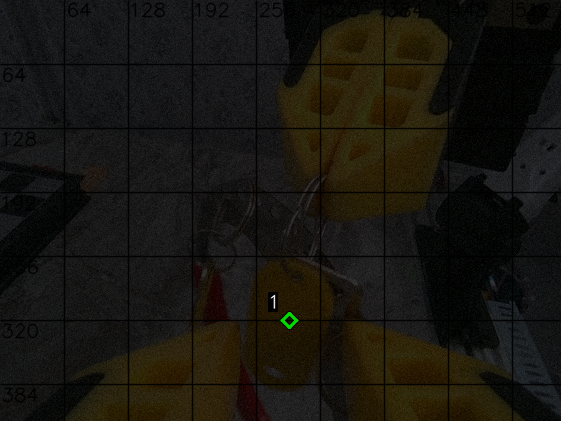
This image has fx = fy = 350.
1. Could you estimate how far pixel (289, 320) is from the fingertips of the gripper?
Approx. 0.005 m.
